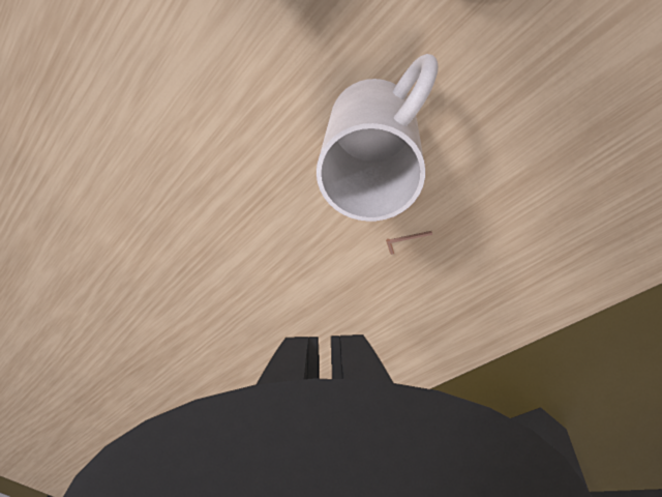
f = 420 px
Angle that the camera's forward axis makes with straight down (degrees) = 38
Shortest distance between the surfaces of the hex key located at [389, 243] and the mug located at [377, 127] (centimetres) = 8
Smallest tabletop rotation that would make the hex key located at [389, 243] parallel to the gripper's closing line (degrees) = 17
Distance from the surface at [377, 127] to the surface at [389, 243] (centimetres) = 17
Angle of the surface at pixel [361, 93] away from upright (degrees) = 0
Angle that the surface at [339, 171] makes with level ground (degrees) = 90
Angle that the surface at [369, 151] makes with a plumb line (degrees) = 90
